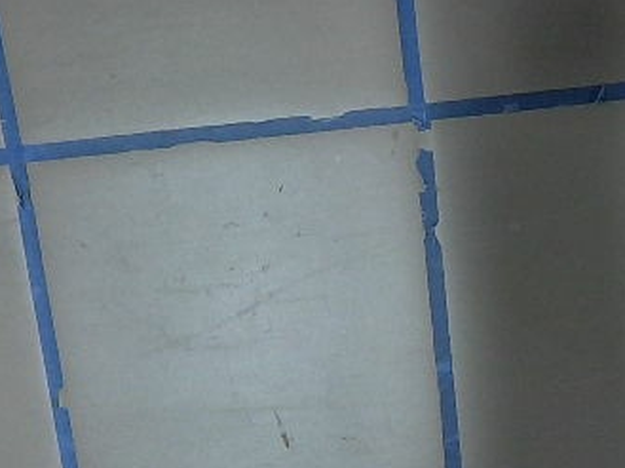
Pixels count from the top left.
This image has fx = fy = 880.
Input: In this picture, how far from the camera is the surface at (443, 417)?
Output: 0.54 meters
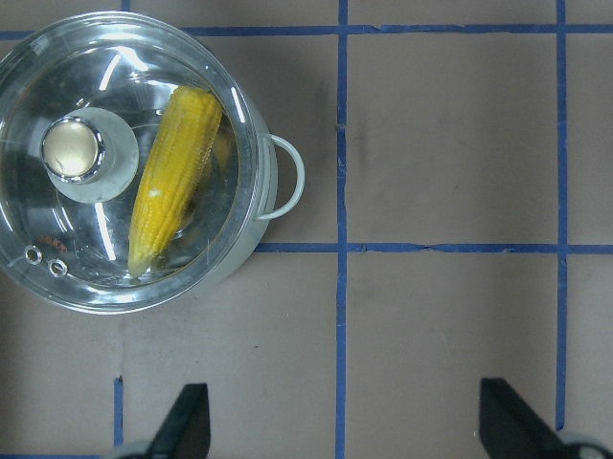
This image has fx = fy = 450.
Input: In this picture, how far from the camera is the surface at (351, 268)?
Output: 0.48 meters
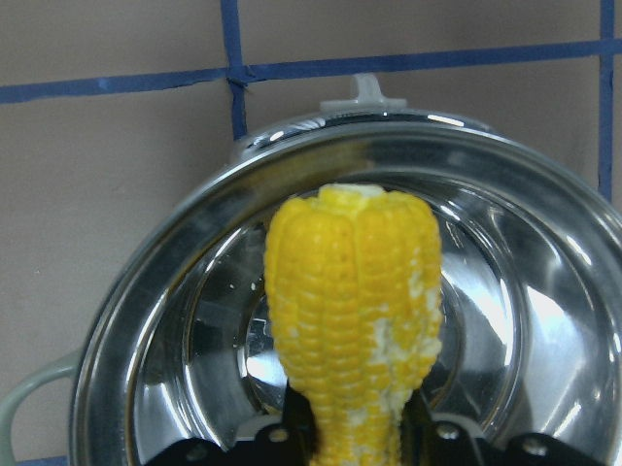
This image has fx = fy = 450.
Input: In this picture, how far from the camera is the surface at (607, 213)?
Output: 0.17 meters
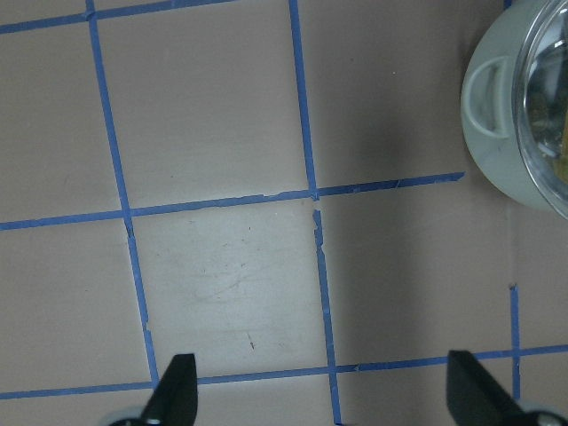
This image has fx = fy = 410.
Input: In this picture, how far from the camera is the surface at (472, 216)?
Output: 0.51 meters
